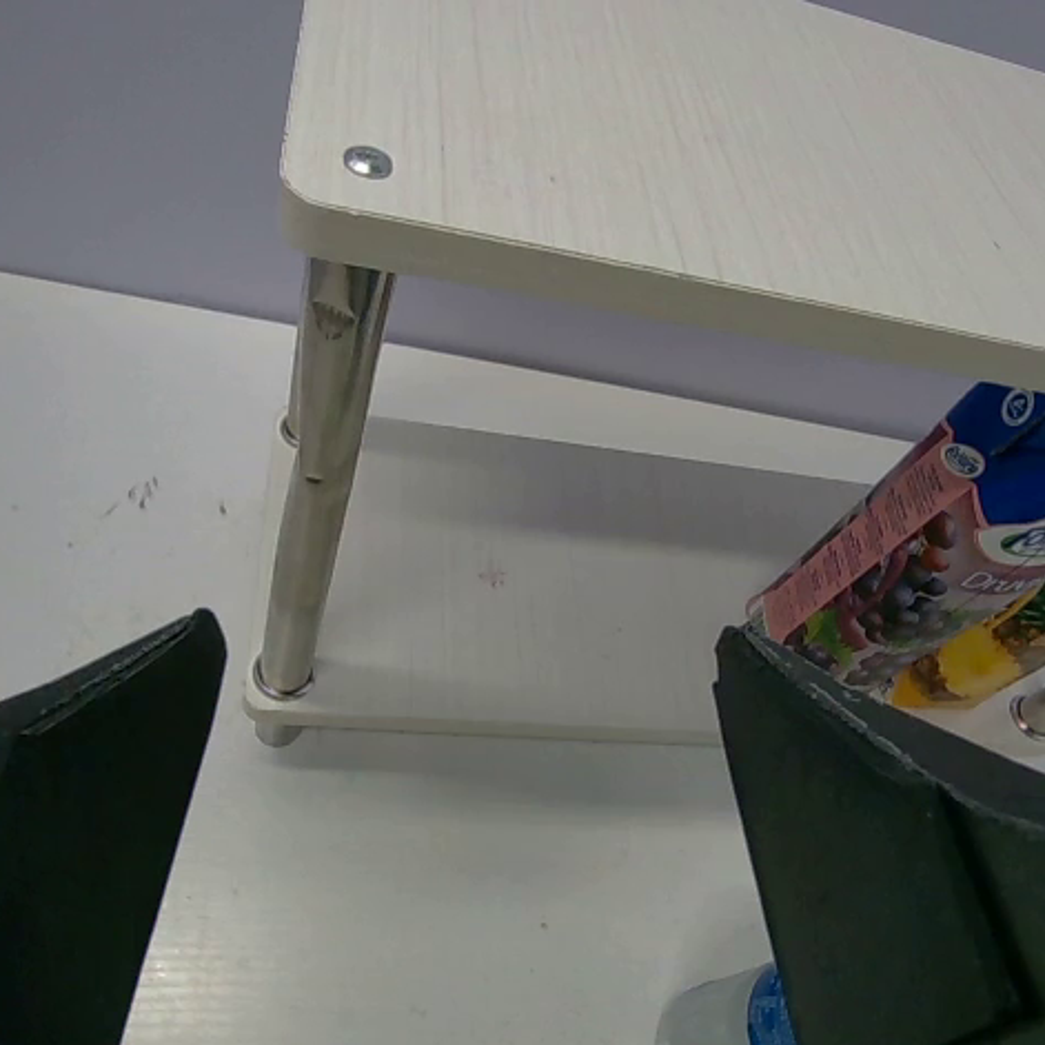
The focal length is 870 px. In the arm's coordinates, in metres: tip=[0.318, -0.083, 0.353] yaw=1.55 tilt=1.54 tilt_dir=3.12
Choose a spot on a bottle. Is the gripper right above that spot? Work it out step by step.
Bottle: at (722, 1021)
Going straight down, the gripper lands at: (286, 993)
Offset right in the picture ≈ 0.190 m
Offset up in the picture ≈ -0.010 m
Picture right, in the arm's axes = (cos(yaw), sin(yaw)) = (cos(1.55), sin(1.55)) = (0.021, 1.000)
Picture up, in the arm's axes = (-sin(yaw), cos(yaw)) = (-1.000, 0.021)
Move = offset right * picture right + offset up * picture up = 0.190 * (0.021, 1.000) + (-0.010) * (-1.000, 0.021) = (0.014, 0.190) m
New position = tip + move = (0.318, -0.083) + (0.014, 0.190) = (0.332, 0.107) m
Length of the move = sqrt(0.014^2 + 0.190^2) = 0.191 m
Lined up (within 0.02 m)? 0.191 >= 0.02, so no
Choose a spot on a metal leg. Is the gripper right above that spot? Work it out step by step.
Metal leg: at (349, 298)
Going straight down, the gripper lands at: (286, 993)
Offset right in the picture ≈ -0.030 m (as if seen from straight overhead; perspective puts the point's pixel right of the landing spot)
Offset up in the picture ≈ 0.115 m
Picture right, in the arm's axes = (cos(yaw), sin(yaw)) = (cos(1.55), sin(1.55)) = (0.021, 1.000)
Picture up, in the arm's axes = (-sin(yaw), cos(yaw)) = (-1.000, 0.021)
Move = offset right * picture right + offset up * picture up = -0.030 * (0.021, 1.000) + 0.115 * (-1.000, 0.021) = (-0.116, -0.028) m
New position = tip + move = (0.318, -0.083) + (-0.116, -0.028) = (0.202, -0.111) m
Length of the move = sqrt((-0.116)^2 + (-0.028)^2) = 0.119 m
Lined up (within 0.02 m)? 0.119 >= 0.02, so no
